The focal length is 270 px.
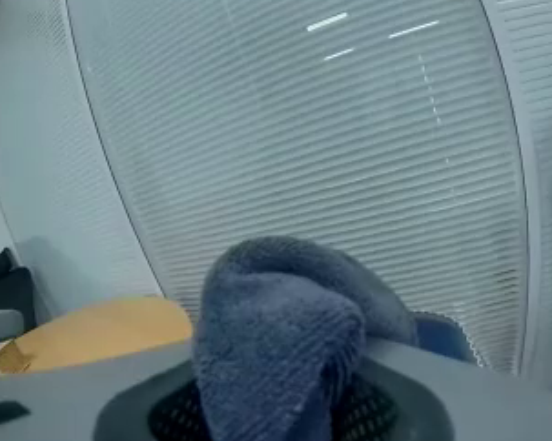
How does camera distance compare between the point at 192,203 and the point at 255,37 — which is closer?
the point at 255,37

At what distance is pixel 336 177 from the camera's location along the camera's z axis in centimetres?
58.6

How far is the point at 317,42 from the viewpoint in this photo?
0.491m

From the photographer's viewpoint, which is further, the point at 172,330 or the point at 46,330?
the point at 46,330

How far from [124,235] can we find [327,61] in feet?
2.646

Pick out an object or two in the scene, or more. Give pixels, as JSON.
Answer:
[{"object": "blue-grey cloth", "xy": [277, 358]}]

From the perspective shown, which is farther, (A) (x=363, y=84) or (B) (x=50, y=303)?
(B) (x=50, y=303)

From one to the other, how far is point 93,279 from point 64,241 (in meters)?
0.206

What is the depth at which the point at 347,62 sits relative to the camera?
49.0 cm

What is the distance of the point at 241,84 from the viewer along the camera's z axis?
573 millimetres

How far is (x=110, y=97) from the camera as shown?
0.694 m

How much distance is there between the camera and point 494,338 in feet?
1.973

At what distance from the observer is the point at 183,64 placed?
1.952 feet

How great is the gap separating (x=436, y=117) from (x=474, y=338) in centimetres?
58.6

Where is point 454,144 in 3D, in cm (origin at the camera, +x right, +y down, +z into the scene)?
(36.3, -14.6, 48.1)

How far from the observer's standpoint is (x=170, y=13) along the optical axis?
55.4 centimetres

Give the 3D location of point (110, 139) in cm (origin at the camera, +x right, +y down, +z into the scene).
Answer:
(-50.9, -23.6, 74.5)

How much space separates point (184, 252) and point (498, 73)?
2.955ft
